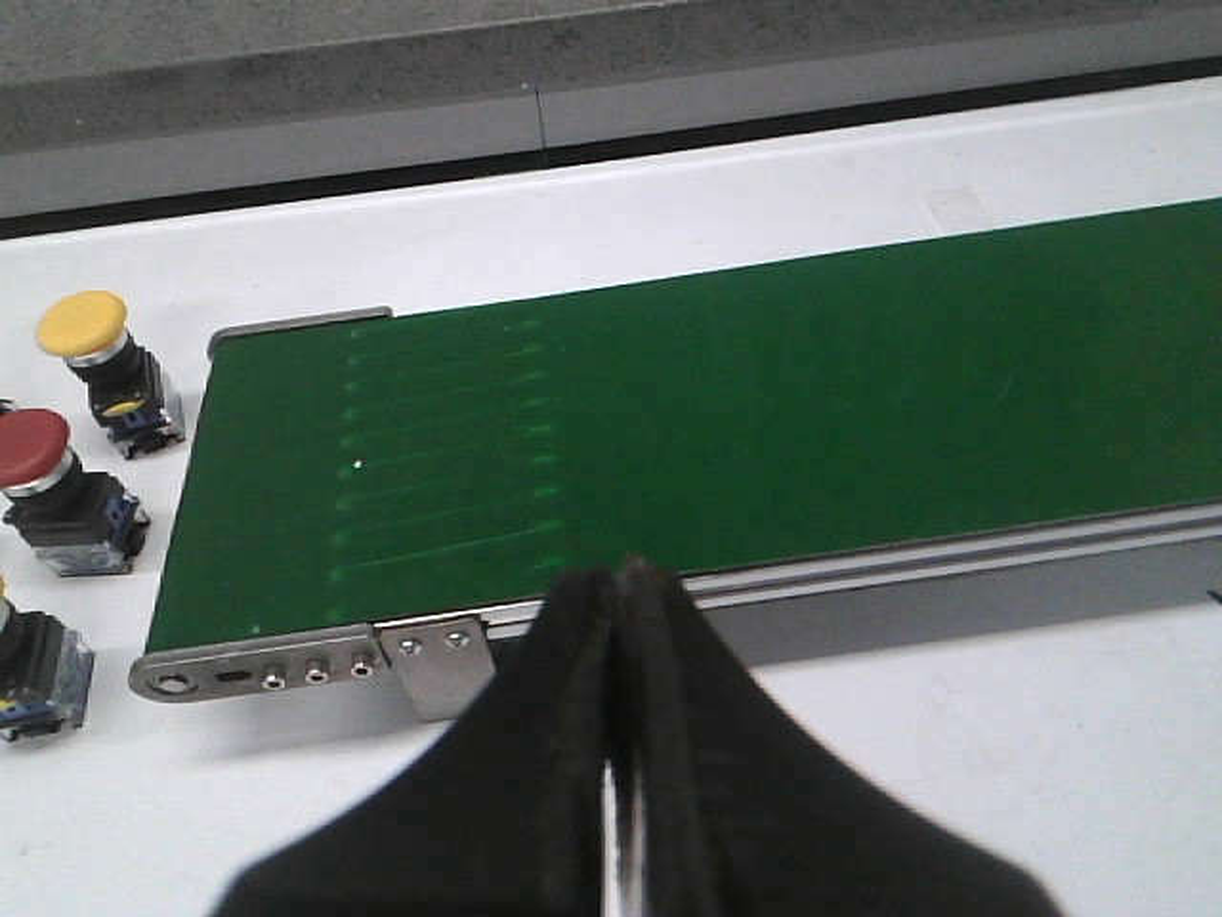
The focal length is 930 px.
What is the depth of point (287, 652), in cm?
30.3
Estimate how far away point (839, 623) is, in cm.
36.9
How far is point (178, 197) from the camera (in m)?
0.578
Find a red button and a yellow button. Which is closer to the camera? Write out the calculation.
Red button: at (31, 434), depth ≈ 36.5 cm
Yellow button: at (83, 323), depth ≈ 40.7 cm
Compare the depths: 36.5 < 40.7
Answer: red button
